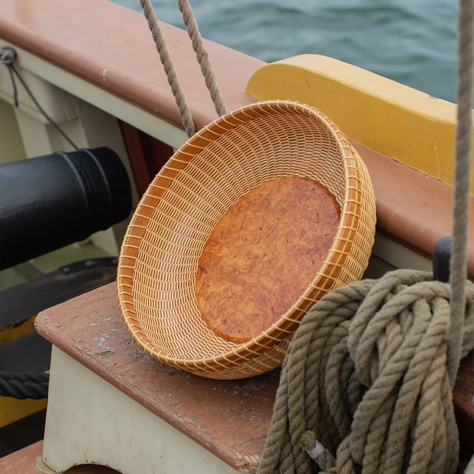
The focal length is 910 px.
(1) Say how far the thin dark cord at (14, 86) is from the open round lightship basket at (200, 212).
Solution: roughly 521 mm
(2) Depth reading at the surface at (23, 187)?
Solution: roughly 1134 mm
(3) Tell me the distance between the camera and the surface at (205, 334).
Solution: roughly 905 mm
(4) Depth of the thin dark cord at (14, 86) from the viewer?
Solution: roughly 1360 mm
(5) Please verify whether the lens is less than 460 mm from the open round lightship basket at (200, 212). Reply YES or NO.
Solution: NO
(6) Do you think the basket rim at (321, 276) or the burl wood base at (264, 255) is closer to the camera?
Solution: the basket rim
